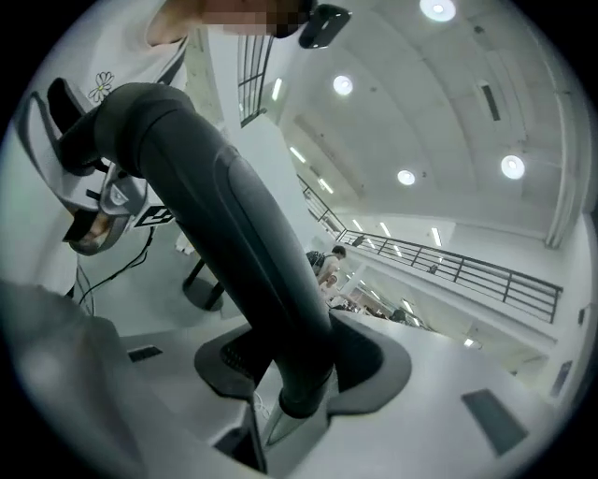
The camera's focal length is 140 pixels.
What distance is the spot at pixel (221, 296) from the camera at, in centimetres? 164.9 cm
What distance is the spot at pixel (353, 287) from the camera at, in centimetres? 450.9 cm
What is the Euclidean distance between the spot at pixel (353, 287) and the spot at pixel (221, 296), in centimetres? 408.1 cm
